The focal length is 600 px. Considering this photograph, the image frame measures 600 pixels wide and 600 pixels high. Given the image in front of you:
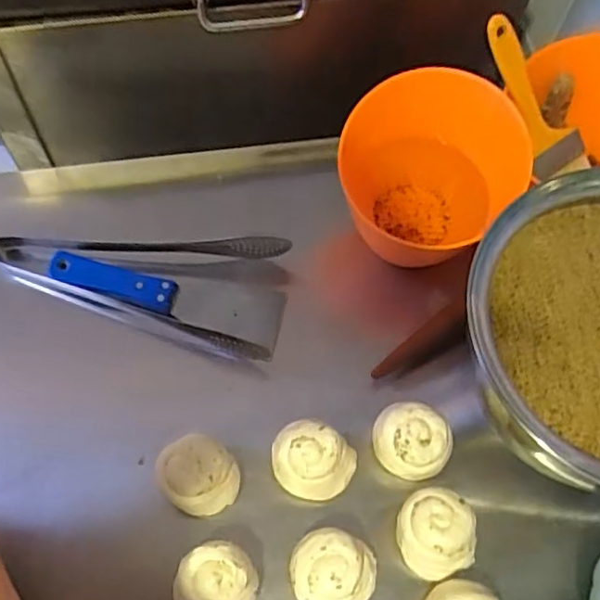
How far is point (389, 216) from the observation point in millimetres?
602

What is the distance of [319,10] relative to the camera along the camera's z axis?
2.078ft

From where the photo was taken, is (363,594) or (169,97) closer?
(363,594)

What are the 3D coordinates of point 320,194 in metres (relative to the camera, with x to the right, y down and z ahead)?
(0.027, -0.135, 0.853)

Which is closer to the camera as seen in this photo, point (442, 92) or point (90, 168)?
point (442, 92)

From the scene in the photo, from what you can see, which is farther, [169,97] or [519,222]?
[169,97]

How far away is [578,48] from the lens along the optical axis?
2.006 feet

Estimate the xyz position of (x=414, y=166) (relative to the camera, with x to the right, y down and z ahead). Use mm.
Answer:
(107, -120, 601)

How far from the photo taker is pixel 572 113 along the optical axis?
2.161 ft

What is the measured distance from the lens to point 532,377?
0.444m

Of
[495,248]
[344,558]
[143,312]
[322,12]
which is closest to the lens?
[344,558]

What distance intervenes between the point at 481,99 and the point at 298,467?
364 millimetres

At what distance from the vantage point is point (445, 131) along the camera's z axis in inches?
23.11

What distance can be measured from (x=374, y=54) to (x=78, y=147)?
33.2 centimetres

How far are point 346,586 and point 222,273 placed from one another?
33.6cm

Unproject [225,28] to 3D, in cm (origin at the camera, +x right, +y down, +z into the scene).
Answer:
(-7.1, -25.0, 62.4)

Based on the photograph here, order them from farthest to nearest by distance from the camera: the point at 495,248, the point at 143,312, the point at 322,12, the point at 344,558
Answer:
the point at 322,12, the point at 143,312, the point at 495,248, the point at 344,558

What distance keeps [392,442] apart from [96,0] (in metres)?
0.474

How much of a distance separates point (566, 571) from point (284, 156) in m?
0.539

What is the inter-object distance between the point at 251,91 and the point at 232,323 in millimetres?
258

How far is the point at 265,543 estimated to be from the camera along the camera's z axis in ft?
1.575

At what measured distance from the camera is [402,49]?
672 millimetres

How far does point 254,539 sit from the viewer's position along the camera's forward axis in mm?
481
